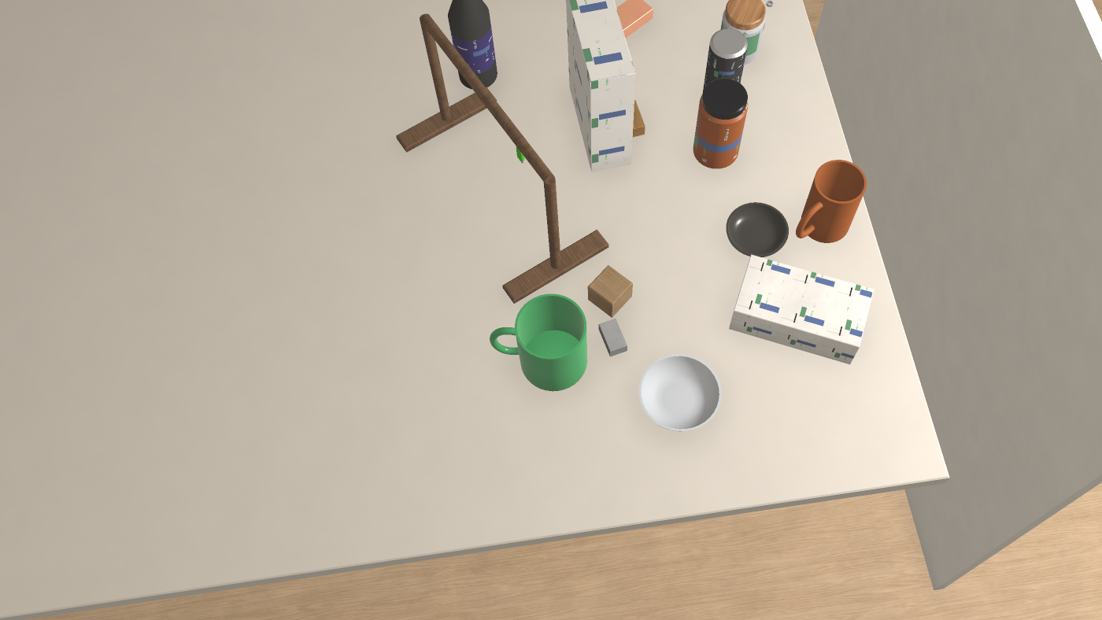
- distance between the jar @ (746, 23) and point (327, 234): 0.69 metres
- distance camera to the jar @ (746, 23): 1.58 metres
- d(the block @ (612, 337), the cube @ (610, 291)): 0.06 metres
